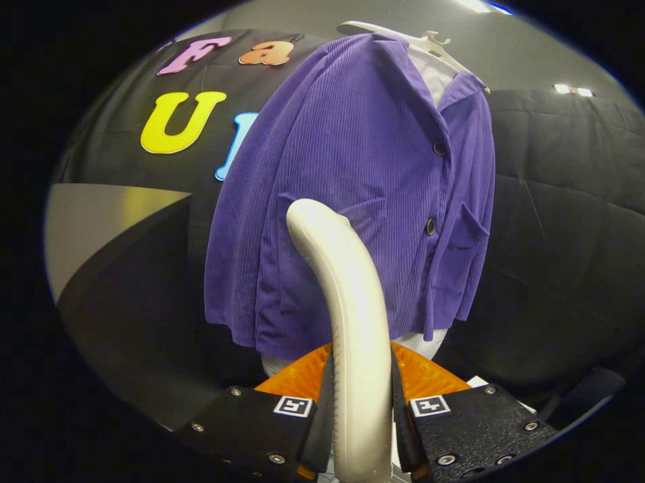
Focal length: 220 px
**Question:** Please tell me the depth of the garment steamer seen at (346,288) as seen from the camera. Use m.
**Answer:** 0.118 meters

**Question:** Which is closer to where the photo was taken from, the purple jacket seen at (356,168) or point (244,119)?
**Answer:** the purple jacket seen at (356,168)

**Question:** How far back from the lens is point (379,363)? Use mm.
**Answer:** 90 millimeters

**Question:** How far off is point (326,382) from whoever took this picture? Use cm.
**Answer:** 8.2 centimeters

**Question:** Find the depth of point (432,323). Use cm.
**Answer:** 24.6 centimeters

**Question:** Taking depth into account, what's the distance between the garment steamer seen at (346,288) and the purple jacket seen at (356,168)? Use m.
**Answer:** 0.163 meters

